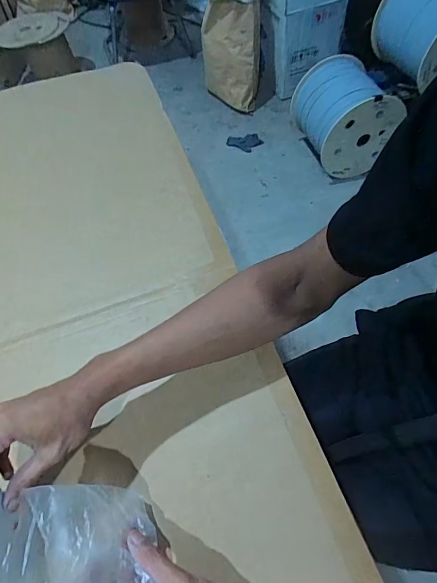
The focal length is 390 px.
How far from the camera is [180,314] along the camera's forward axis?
0.413 m

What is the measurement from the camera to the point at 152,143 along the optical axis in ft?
2.350

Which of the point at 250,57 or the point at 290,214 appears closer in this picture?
the point at 290,214

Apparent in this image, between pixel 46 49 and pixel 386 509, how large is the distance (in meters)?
2.392

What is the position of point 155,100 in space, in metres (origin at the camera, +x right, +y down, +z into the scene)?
(-0.124, -0.379, 0.768)

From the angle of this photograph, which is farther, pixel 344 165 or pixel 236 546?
pixel 344 165

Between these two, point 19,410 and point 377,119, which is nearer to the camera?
point 19,410

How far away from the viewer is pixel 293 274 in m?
0.398

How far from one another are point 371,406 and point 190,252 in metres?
0.315

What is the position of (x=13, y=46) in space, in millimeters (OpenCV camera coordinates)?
(-976, -1165, 1838)

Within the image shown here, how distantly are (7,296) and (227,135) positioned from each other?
1.512 meters

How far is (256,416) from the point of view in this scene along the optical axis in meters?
0.436

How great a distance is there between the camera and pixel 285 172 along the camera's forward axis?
1651 millimetres

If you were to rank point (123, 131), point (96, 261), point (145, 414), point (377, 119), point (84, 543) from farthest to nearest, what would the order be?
1. point (377, 119)
2. point (123, 131)
3. point (96, 261)
4. point (145, 414)
5. point (84, 543)

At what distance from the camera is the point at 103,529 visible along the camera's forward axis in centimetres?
34.1

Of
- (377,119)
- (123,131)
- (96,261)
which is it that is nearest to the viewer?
(96,261)

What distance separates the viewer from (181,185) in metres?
0.628

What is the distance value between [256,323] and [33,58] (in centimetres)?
231.1

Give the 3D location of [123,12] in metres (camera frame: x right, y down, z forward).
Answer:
(-0.517, -1.524, 2.112)

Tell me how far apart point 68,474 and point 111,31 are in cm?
252.0

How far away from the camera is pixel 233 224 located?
1535 millimetres

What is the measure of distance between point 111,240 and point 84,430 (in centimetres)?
33.0

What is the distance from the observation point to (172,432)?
17.13 inches
